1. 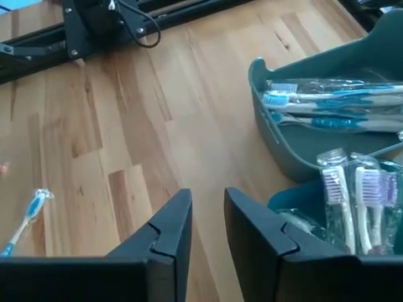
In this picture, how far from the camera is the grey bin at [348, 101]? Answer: ~31.2 centimetres
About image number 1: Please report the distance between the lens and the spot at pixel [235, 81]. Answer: ~38.5 centimetres
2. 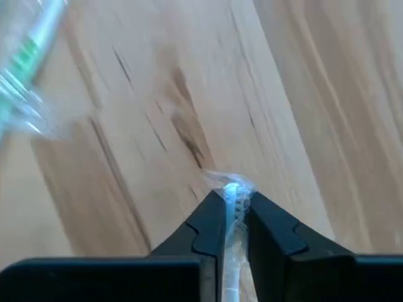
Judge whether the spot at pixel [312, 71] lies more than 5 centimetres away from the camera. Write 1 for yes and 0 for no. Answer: 1
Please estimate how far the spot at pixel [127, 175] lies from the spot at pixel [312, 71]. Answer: ~10.2 centimetres
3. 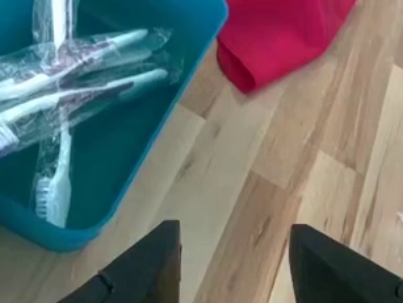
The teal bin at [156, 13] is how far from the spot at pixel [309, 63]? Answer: ~14.7 centimetres
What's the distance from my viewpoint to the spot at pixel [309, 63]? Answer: ~37.7 centimetres
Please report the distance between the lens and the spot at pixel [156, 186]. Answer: ~27.4 centimetres
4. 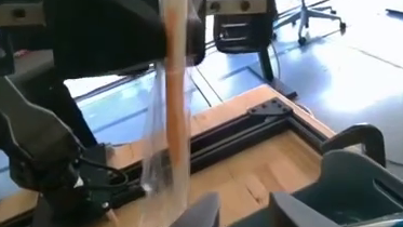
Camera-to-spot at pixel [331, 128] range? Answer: ~198.9 centimetres
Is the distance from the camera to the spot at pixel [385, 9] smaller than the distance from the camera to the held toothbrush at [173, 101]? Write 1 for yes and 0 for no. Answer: 0
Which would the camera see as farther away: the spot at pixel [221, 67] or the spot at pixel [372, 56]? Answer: The spot at pixel [221, 67]
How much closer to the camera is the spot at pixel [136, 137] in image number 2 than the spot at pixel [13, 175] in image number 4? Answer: 34.0 centimetres
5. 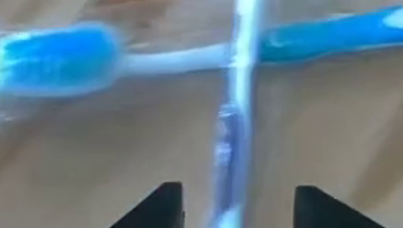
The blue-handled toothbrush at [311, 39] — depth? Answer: ~14.7 centimetres
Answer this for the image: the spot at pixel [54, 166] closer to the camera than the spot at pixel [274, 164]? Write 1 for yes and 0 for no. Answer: 1
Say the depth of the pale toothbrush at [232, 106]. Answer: ~14.6 centimetres
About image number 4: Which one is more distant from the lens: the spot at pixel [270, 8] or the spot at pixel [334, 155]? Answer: The spot at pixel [334, 155]
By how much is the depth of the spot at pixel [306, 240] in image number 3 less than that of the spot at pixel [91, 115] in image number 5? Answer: 3.8 centimetres
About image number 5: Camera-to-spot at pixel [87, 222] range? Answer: ~13.6 centimetres
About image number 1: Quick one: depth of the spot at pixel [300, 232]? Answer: ~7.0 centimetres
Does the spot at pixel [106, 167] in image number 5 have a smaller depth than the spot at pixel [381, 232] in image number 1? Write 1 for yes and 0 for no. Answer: 1
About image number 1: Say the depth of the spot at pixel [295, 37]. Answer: ~41.0 centimetres
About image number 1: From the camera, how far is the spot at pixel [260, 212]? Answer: ~8.2 centimetres
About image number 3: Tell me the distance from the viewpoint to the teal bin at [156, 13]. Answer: ~30.3 centimetres
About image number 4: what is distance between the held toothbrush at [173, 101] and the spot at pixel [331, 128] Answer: ~201.2 centimetres
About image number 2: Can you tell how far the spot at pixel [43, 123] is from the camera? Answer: ~14.0 centimetres
